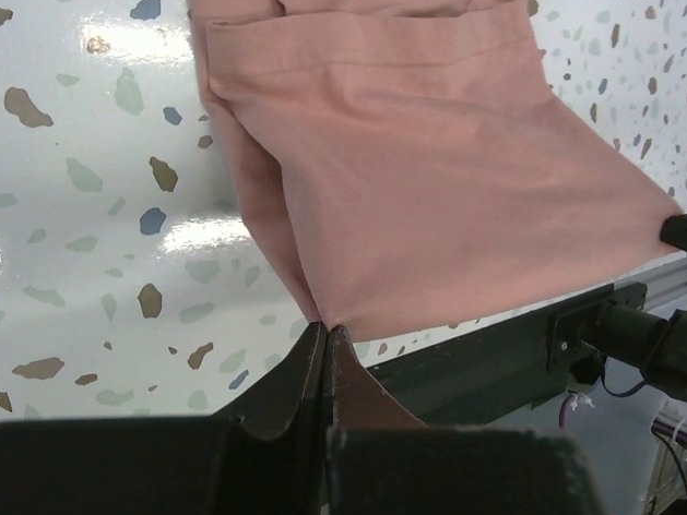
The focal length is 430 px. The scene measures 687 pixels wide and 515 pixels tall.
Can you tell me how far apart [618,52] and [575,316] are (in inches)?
10.76

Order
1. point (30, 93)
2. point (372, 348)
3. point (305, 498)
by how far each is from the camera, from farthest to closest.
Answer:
1. point (372, 348)
2. point (30, 93)
3. point (305, 498)

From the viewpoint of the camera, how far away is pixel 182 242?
0.24 m

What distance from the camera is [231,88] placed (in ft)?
0.74

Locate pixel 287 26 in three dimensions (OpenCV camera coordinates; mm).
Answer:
(-30, -124, 229)

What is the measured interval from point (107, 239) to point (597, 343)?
0.50m

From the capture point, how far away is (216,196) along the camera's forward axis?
0.802 ft

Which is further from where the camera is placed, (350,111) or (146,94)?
(350,111)

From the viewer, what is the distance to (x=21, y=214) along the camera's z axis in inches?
7.87

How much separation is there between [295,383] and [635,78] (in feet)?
1.67

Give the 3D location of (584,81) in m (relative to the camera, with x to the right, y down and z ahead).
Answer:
(0.225, -0.165, 0.391)

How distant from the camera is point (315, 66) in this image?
239mm

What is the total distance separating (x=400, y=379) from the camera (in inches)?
14.05

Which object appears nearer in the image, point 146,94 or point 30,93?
point 30,93

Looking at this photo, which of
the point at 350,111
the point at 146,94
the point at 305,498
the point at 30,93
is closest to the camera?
the point at 305,498

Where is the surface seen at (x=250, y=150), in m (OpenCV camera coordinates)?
(-0.050, -0.058, 0.230)

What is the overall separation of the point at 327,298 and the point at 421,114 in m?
0.17

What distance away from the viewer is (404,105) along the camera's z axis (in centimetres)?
26.2

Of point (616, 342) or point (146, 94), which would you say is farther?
point (616, 342)

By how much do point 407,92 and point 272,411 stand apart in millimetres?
243

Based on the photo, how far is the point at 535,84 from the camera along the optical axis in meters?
0.32

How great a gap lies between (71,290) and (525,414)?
18.12 inches

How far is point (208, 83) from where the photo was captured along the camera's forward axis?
0.23m
